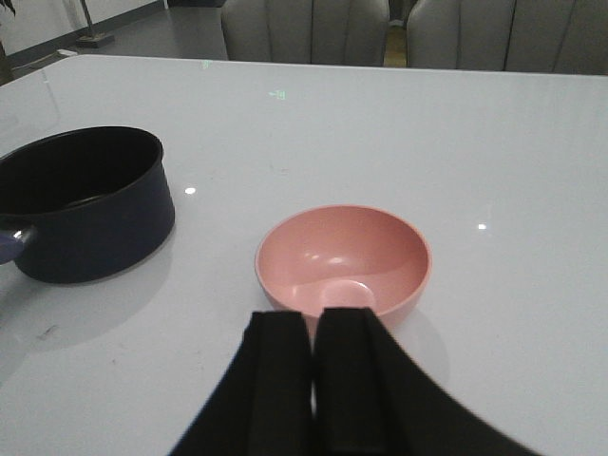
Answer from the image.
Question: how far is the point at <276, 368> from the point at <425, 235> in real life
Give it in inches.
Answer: Around 15.6 inches.

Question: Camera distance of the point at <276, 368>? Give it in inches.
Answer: Approximately 3.4 inches.

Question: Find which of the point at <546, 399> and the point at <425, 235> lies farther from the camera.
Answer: The point at <425, 235> sits farther back.

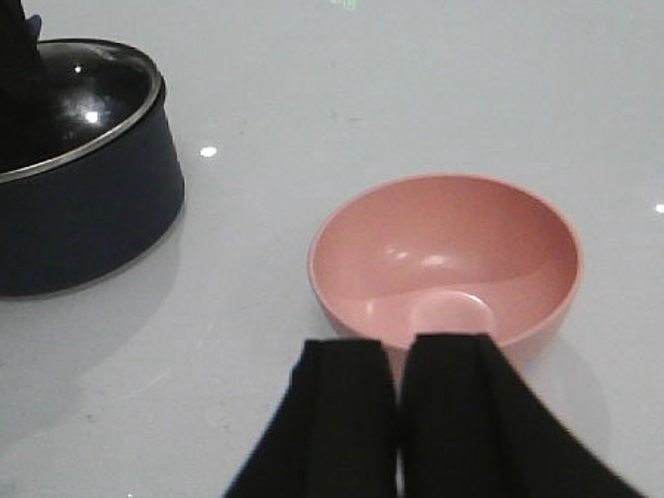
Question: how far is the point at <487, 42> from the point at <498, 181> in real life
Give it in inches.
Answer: Around 12.6 inches.

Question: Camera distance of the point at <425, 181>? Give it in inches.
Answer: Approximately 16.0 inches.

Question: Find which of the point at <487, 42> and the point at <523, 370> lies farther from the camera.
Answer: The point at <487, 42> sits farther back.

